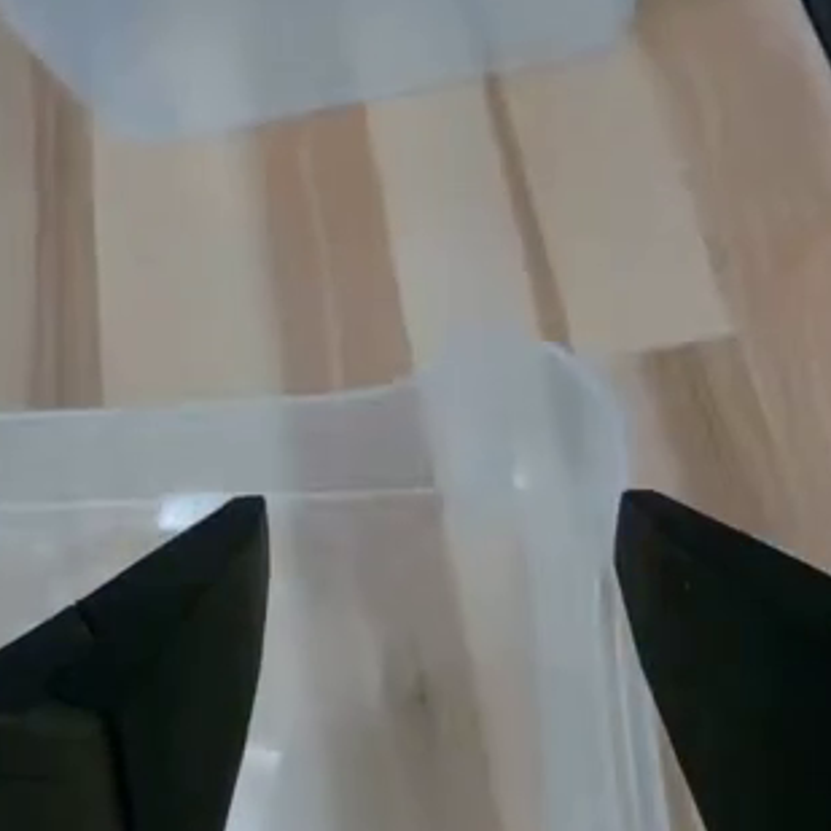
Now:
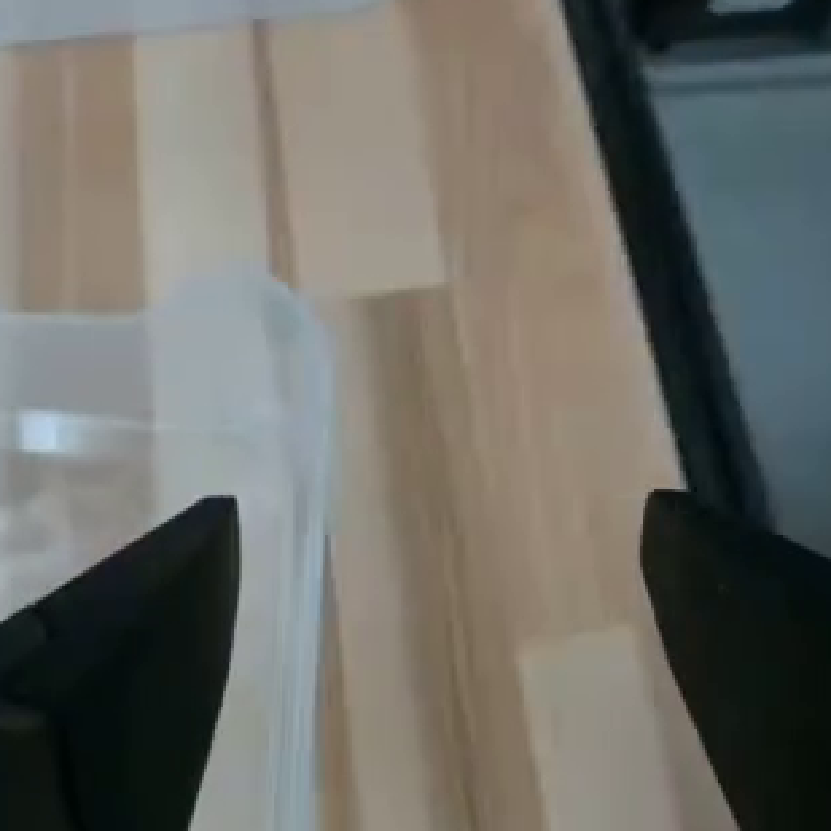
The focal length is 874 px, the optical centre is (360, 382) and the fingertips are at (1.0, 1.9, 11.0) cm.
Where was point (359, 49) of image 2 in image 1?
[600, 92]
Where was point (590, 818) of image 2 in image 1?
out of view
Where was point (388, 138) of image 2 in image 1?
[644, 179]
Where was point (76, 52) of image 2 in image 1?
[309, 127]
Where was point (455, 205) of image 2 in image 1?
[727, 241]
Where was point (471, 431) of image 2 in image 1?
[781, 480]
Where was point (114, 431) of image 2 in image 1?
[391, 500]
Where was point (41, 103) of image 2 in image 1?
[283, 182]
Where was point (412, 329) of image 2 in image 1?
[700, 376]
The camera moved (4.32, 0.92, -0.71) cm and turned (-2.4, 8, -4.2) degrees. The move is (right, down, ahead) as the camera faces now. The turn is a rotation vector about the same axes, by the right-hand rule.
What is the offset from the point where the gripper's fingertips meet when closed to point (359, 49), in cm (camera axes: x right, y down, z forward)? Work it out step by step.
In image 1: (600, 92)
Lens distortion: small
Corrected for the turn = (600, 92) rotated by (2.4, -8, 4.2) degrees = (497, 74)
Disparity in x = 497 - 359 = 138 px
Pixels from centre = 497 - 360 = 137 px
Depth = (focal length × move right - pixels from centre × move ahead) / disparity = (874 × 4.32 - 137 × (-0.71)) / 138 = (3775.68 - (-97.27)) / 138 = 3872.95 / 138 = 28.1 cm
Right of the camera = (x - centre x) × depth / focal length = (359 - 360) × 28.1 / 874 = 0.0 cm
Down from the camera = (y - centre y) × depth / focal length = (49 - 382) × 28.1 / 874 = -10.7 cm
Offset = (right, down, depth) - fingertips = (0.0, -10.7, 28.1) - (1.0, 1.9, 11.0) = (-1.0, -12.6, 17.1) cm
Between the fingers? no
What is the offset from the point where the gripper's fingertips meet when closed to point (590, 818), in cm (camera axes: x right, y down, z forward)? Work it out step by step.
In image 1: out of view, so can't triangulate
Estimated depth ≈ 21.1 cm
Right of the camera = (x - centre x) × depth / focal length = (590 - 360) × 21.1 / 874 = 5.6 cm
Down from the camera = (y - centre y) × depth / focal length = (818 - 382) × 21.1 / 874 = 10.5 cm
Offset = (right, down, depth) - fingertips = (5.6, 10.5, 21.1) - (1.0, 1.9, 11.0) = (4.6, 8.6, 10.1) cm
Between the fingers? no
